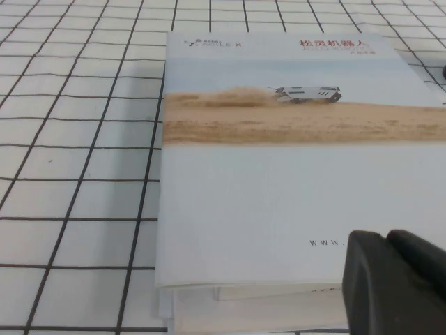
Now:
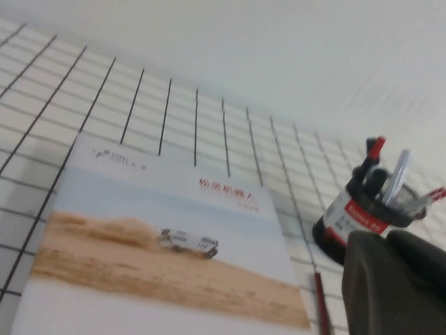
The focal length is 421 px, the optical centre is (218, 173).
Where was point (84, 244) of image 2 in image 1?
[204, 113]
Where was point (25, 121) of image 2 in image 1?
[118, 51]
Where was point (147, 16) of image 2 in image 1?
out of view
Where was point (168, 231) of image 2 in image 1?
[282, 89]
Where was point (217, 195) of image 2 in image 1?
[323, 50]
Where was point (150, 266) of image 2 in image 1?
[274, 118]
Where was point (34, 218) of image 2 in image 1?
[153, 121]
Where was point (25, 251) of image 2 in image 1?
[154, 148]
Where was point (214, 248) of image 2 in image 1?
[336, 93]
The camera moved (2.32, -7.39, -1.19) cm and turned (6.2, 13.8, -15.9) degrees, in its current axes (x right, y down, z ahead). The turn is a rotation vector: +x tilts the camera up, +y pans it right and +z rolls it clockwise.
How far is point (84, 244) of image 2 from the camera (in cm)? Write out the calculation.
Same point in image 1: (204, 113)
Lens distortion: small
Without the rotation = (204, 113) rotated by (-6.2, -13.8, 15.9) degrees = (113, 142)
Shift in y = 142 - 244 = -102 px
Pixels from centre = 142 - 173 = -31 px
Depth = (focal length * move down - pixels from centre * move ahead) / shift = (421 * (-7.39) - (-31) * (-1.19)) / (-102) = (-3111.19 - 36.89) / (-102) = -3148.08 / (-102) = 30.9 cm
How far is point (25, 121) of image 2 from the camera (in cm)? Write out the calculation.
Same point in image 1: (118, 51)
Lens distortion: small
Without the rotation = (118, 51) rotated by (-6.2, -13.8, 15.9) degrees = (43, 53)
Shift in y = 53 - 121 = -68 px
Pixels from centre = 53 - 173 = -120 px
Depth = (focal length * move down - pixels from centre * move ahead) / shift = (421 * (-7.39) - (-120) * (-1.19)) / (-68) = (-3111.19 - 142.8) / (-68) = -3253.99 / (-68) = 47.9 cm
